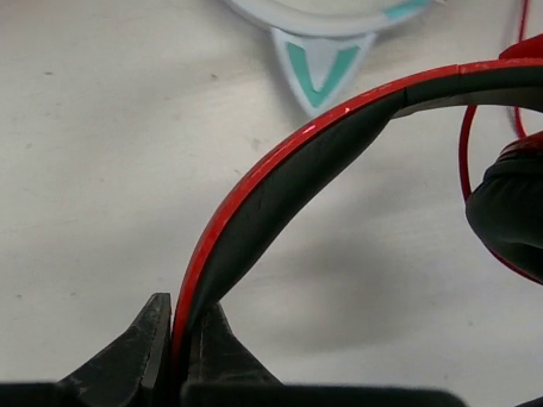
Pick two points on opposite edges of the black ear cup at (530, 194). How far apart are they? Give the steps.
True size ~ 3.6 cm
Edge pixels: (530, 150), (530, 275)
Size in the image = 275 - 150 = 125 px
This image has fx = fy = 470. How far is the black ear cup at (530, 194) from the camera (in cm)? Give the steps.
Distance = focal length * true size / size in the image = 470 * 3.6 / 125 = 13.5 cm
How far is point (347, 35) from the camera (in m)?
0.236
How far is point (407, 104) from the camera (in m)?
0.119
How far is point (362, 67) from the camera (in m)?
0.267
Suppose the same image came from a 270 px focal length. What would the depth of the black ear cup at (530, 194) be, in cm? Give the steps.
Distance = focal length * true size / size in the image = 270 * 3.6 / 125 = 7.8 cm
